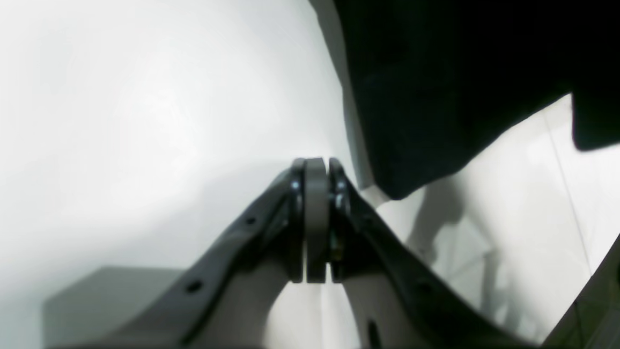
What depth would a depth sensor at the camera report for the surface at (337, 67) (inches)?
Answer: 5.0
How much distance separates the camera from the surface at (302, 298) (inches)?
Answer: 4.6
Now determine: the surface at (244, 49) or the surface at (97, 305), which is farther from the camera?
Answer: surface at (244, 49)
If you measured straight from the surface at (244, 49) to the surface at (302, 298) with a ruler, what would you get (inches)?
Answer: 3.9
